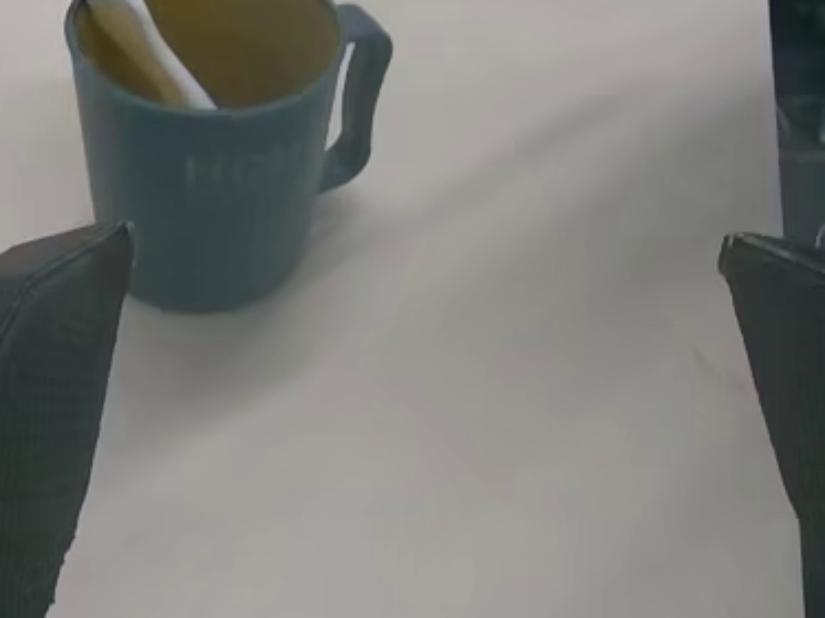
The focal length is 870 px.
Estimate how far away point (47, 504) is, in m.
0.075
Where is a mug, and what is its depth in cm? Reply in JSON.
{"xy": [219, 184], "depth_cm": 24.3}
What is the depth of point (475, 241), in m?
0.321
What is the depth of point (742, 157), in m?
0.377
